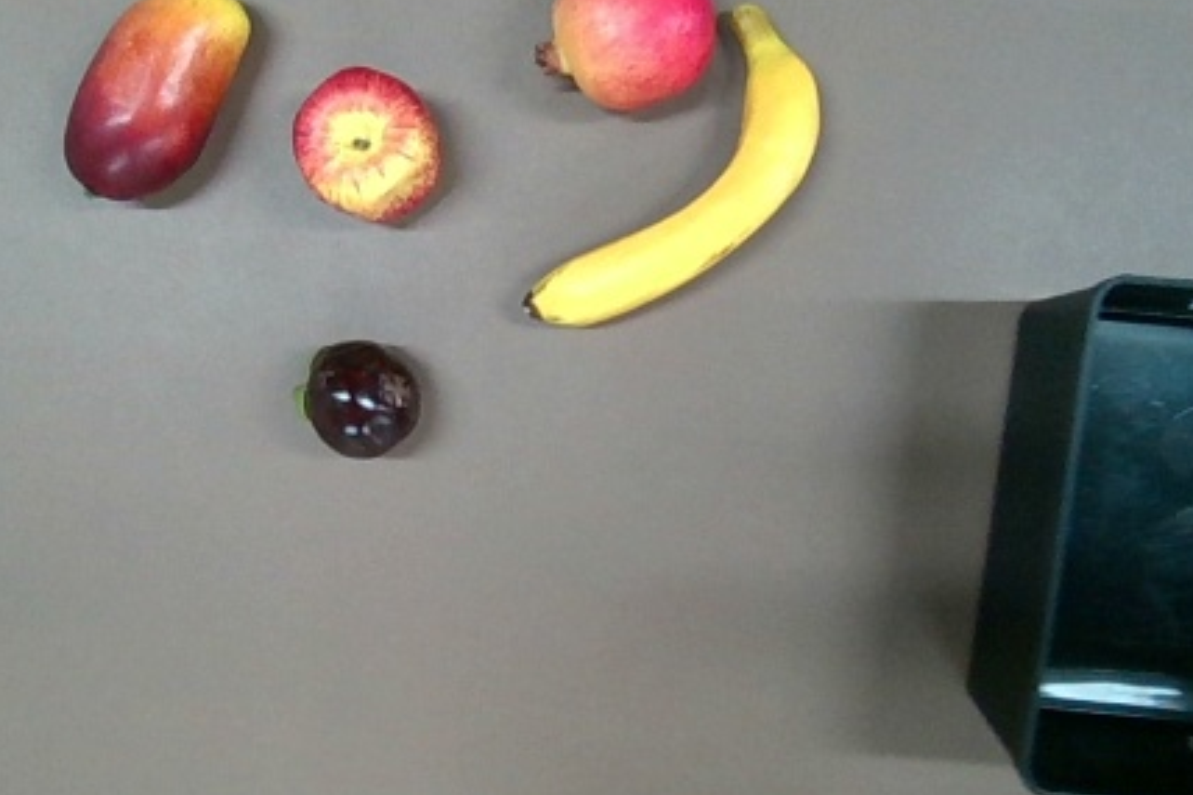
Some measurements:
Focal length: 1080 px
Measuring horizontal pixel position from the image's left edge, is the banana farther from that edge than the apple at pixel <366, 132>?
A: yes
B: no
A
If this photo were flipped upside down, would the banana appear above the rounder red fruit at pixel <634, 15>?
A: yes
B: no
A
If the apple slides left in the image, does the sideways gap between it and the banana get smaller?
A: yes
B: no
B
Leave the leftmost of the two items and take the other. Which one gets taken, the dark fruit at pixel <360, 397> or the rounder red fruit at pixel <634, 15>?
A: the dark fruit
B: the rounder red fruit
B
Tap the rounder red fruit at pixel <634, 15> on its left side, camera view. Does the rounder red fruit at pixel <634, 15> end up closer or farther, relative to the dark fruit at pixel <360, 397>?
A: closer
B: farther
B
